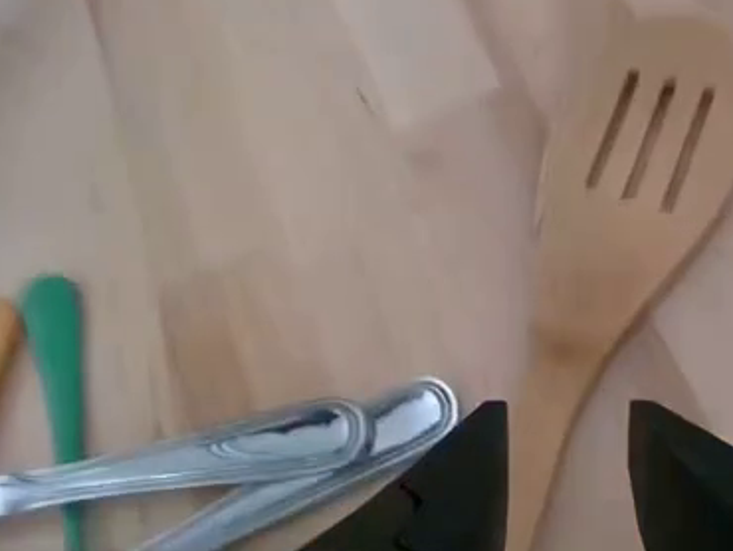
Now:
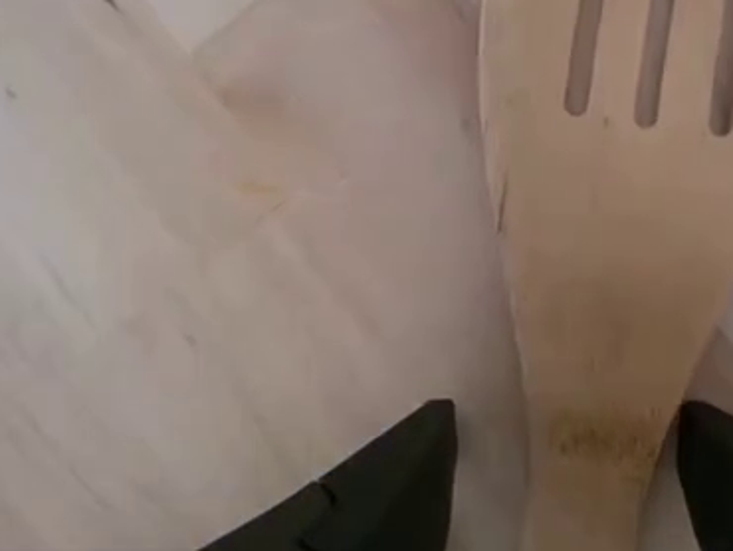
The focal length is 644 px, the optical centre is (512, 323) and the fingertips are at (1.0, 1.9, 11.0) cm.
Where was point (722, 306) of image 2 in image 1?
[648, 296]
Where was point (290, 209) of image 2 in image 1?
[426, 214]
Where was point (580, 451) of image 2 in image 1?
[556, 352]
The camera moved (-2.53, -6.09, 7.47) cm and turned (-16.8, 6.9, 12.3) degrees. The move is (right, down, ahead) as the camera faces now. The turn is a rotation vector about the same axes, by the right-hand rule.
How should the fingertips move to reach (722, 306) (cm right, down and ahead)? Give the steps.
In image 1: (648, 296)
Lens distortion: small
Without the rotation = (648, 296) rotated by (16.8, -6.9, -12.3) degrees = (544, 80)
Parallax in y = 80 − 306 = -226 px
Pixels from centre = 80 − 323 = -243 px
Depth = (focal length × move down − pixels from centre × move ahead) / parallax = (644 × (-6.09) − (-243) × 7.47) / (-226) = (-3921.96 − (-1815.21)) / (-226) = -2106.75 / (-226) = 9.3 cm
Right of the camera = (x − centre x) × depth / focal length = (722 − 512) × 9.3 / 644 = 3.0 cm
Down from the camera = (y − centre y) × depth / focal length = (306 − 323) × 9.3 / 644 = -0.2 cm
Offset = (right, down, depth) − fingertips = (3.0, -0.2, 9.3) − (1.0, 1.9, 11.0) = (2.0, -2.1, -1.7) cm
Is that point where the fingertips would close? no
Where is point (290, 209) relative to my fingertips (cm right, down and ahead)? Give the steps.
In image 1: (426, 214)
Lens distortion: small
Without the rotation = (426, 214) rotated by (16.8, -6.9, -12.3) degrees = (287, 32)
Parallax in y = 32 − 209 = -177 px
Pixels from centre = 32 − 323 = -291 px
Depth = (focal length × move down − pixels from centre × move ahead) / parallax = (644 × (-6.09) − (-291) × 7.47) / (-177) = (-3921.96 − (-2173.77)) / (-177) = -1748.19 / (-177) = 9.9 cm
Right of the camera = (x − centre x) × depth / focal length = (290 − 512) × 9.9 / 644 = -3.4 cm
Down from the camera = (y − centre y) × depth / focal length = (209 − 323) × 9.9 / 644 = -1.8 cm
Offset = (right, down, depth) − fingertips = (-3.4, -1.8, 9.9) − (1.0, 1.9, 11.0) = (-4.4, -3.7, -1.1) cm
Is that point where the fingertips would close? no
